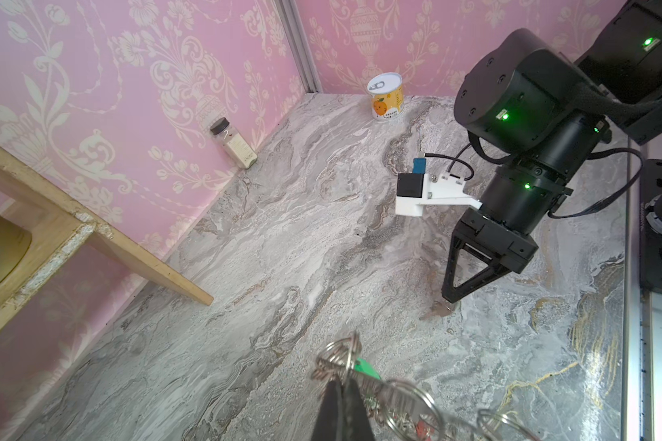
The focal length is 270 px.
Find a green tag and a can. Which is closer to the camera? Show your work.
Green tag: at (363, 367), depth ≈ 33.7 cm
Can: at (385, 86), depth ≈ 58.1 cm
Compare the depths: 33.7 < 58.1
Answer: green tag
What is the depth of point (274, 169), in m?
0.632
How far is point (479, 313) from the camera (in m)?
0.343
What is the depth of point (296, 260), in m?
0.467
